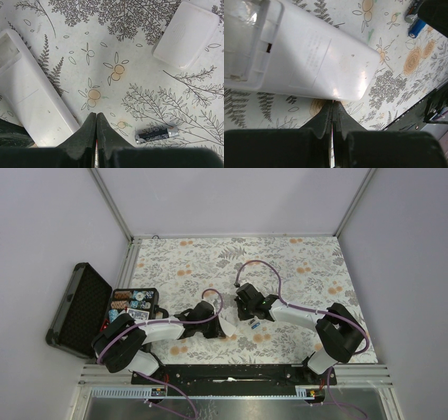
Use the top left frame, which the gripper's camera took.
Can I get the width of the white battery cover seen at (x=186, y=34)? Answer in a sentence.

The white battery cover seen at (x=186, y=34) measures 1.4 in across.

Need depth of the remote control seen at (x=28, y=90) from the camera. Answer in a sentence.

Seen from the camera, the remote control seen at (x=28, y=90) lies at a depth of 7.2 in.

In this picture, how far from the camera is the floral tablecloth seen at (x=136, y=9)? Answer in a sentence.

Relative to the camera, the floral tablecloth seen at (x=136, y=9) sits at a depth of 6.1 in.

